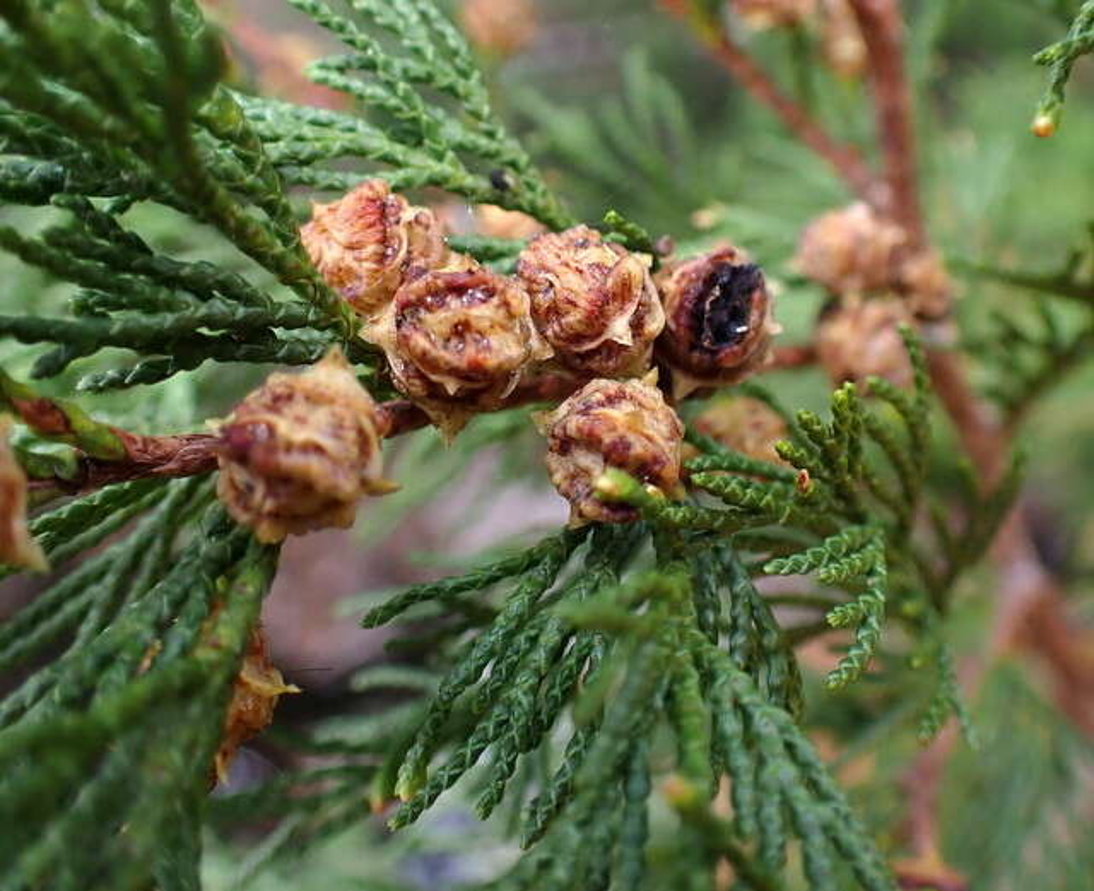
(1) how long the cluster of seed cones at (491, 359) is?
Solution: Around 33 millimetres long.
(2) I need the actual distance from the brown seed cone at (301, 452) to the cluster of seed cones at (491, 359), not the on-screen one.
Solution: Somewhere around 13 millimetres.
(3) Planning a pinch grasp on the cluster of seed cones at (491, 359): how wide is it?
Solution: 20 millimetres or so.
